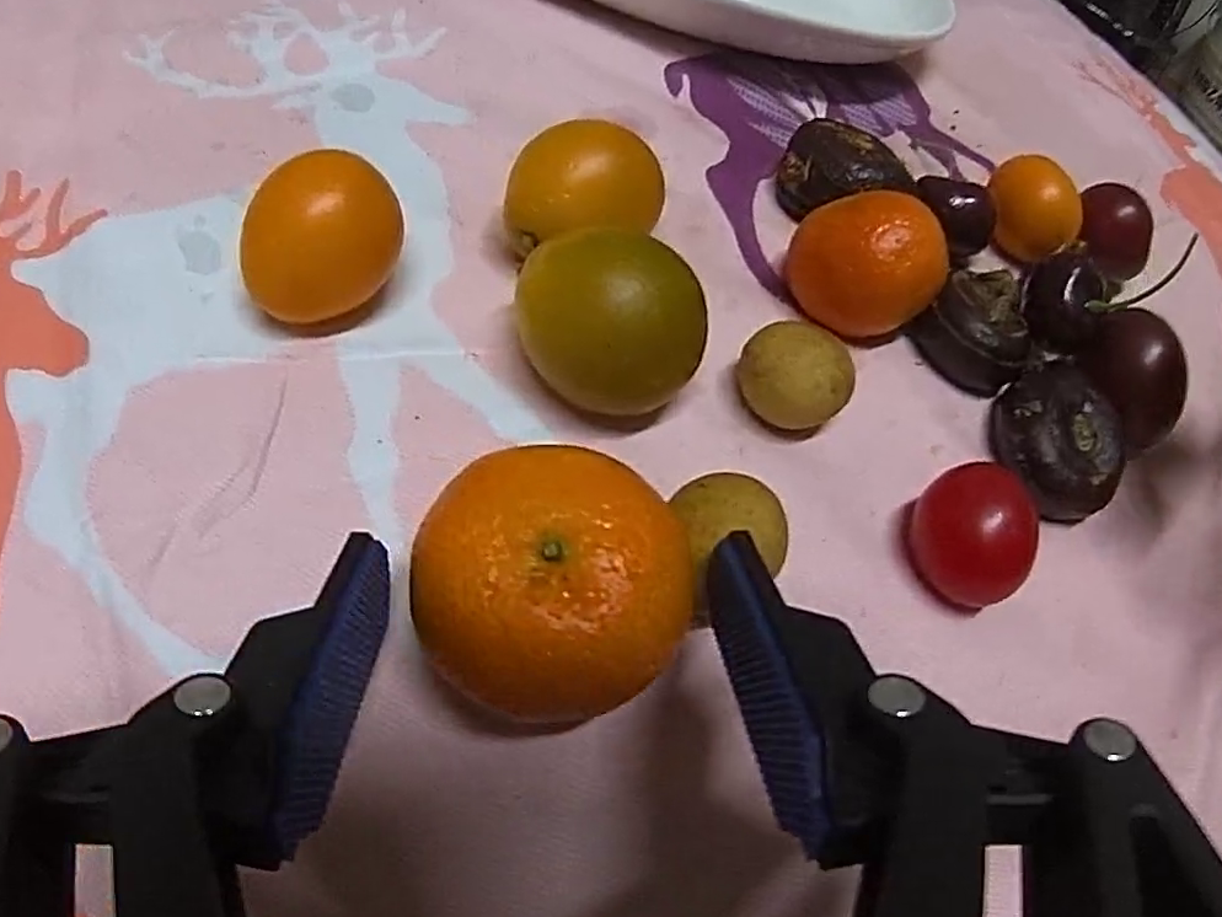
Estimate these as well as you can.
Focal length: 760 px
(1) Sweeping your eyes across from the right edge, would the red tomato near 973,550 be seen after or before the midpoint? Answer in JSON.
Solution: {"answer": "before"}
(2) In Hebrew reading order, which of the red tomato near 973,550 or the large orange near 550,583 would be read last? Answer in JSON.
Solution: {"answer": "the large orange"}
